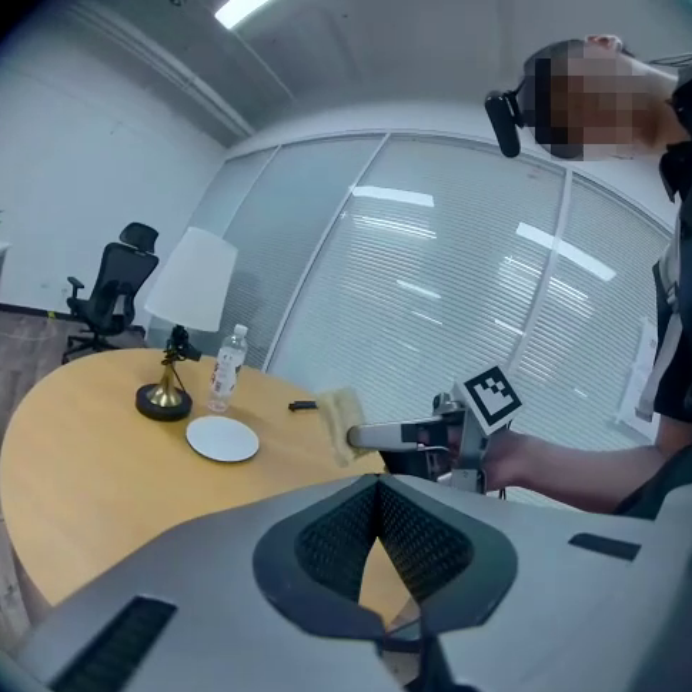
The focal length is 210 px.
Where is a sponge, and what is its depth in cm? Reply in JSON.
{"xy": [340, 407], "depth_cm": 23.1}
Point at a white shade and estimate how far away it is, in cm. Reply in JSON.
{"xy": [189, 293], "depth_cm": 29.5}
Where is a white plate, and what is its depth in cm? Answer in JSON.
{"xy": [223, 440], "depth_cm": 39.2}
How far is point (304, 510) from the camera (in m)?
0.070
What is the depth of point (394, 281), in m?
0.958
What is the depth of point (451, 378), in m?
0.850
